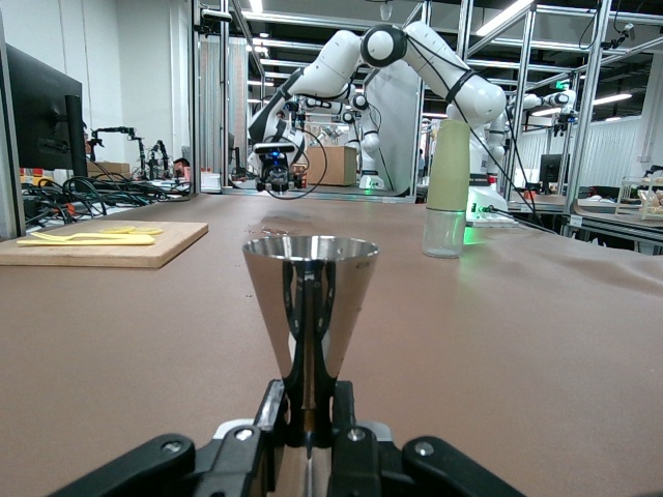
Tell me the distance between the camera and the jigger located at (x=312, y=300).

The range from the camera to the jigger located at (x=312, y=300) is 4.8 inches.

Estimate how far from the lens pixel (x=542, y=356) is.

Pixel (x=542, y=356) is at a depth of 12.9 inches.

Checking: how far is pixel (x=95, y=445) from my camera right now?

The distance from the camera to pixel (x=95, y=445) is 7.9 inches.

